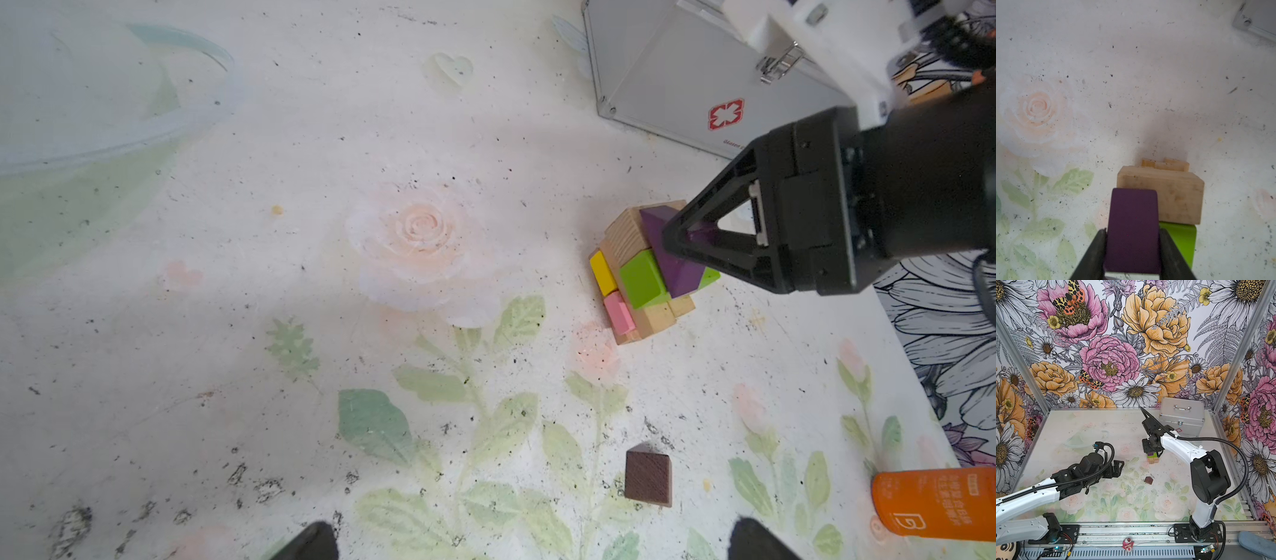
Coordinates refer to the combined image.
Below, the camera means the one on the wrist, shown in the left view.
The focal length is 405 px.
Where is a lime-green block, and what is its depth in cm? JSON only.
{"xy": [640, 277], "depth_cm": 26.9}
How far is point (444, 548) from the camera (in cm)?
22.3
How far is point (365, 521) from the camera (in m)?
0.212
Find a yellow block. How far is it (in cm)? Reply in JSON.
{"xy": [602, 271], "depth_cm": 30.8}
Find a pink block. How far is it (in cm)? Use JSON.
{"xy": [620, 315], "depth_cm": 29.8}
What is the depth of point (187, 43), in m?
0.262
